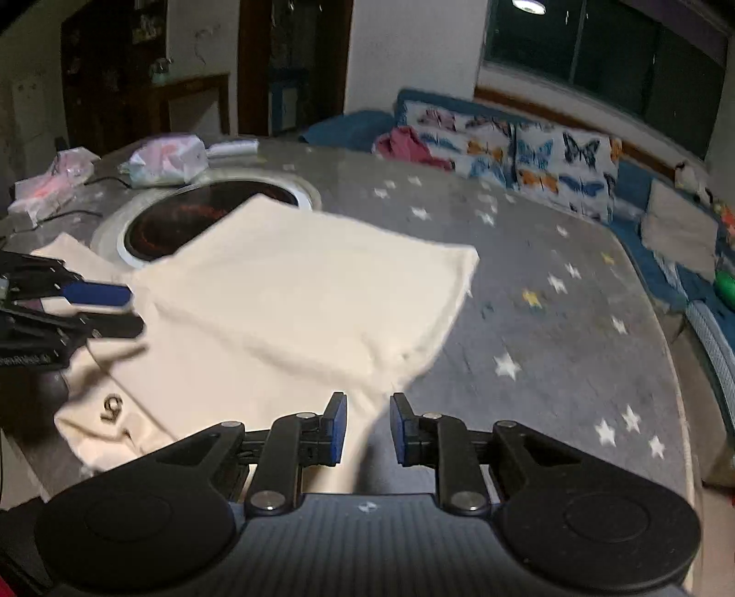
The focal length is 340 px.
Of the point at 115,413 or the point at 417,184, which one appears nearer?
the point at 115,413

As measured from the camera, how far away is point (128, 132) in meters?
1.94

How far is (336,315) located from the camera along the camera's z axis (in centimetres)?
26.6

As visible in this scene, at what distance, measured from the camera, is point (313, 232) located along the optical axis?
35.6 centimetres

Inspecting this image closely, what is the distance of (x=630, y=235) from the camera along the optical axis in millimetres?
1399

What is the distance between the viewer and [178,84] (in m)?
1.53

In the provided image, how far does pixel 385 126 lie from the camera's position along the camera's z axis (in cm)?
155.0

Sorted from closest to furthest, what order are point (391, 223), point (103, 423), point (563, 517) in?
point (563, 517)
point (103, 423)
point (391, 223)

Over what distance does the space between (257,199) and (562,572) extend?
0.45m

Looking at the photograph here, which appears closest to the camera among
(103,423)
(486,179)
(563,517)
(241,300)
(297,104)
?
(563,517)

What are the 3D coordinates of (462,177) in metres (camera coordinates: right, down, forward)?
(0.173, -0.256, 0.568)

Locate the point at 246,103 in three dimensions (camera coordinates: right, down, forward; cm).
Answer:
(-89.0, -158.3, 204.9)

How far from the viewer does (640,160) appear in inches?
58.01

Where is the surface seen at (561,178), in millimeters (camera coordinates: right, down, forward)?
(998, -717, 1453)

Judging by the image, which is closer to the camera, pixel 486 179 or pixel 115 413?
pixel 115 413

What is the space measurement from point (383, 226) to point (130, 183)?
1.522 ft

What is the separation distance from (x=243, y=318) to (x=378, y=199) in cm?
28.1

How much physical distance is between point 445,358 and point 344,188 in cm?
32.2

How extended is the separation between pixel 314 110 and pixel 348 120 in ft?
7.70

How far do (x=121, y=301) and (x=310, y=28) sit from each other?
13.454 feet

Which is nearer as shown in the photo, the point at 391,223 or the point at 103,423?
the point at 103,423

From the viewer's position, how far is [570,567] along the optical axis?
0.03 metres

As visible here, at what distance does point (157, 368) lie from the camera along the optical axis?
21.0 centimetres
